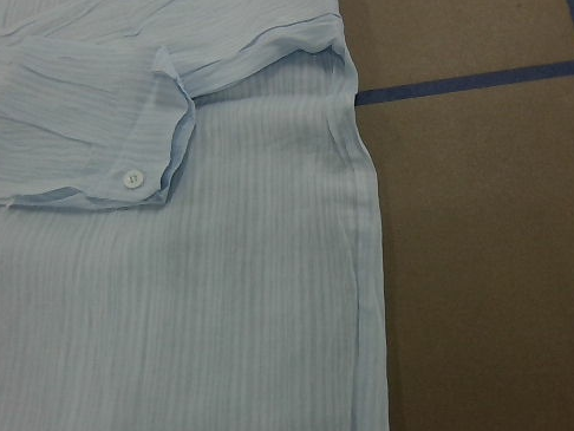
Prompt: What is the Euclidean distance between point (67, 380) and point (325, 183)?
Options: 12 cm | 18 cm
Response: 18 cm

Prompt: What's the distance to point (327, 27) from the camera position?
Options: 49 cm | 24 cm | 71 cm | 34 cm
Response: 34 cm

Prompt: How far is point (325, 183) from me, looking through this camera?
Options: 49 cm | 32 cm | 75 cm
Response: 32 cm

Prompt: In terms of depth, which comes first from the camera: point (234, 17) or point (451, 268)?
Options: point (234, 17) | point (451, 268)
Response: point (451, 268)

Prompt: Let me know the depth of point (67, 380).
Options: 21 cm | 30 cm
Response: 30 cm

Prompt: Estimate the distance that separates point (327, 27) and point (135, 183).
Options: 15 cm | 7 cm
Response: 15 cm

